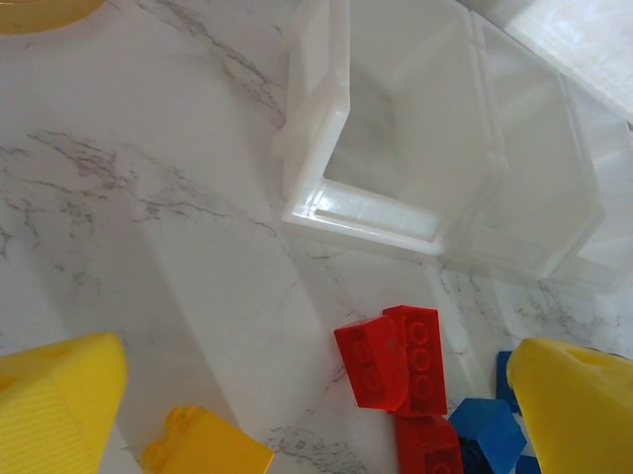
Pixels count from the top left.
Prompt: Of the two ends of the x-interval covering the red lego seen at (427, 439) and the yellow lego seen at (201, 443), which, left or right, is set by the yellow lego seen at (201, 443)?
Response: Left.

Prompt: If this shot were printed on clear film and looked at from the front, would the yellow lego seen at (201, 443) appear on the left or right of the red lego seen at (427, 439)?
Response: Left.

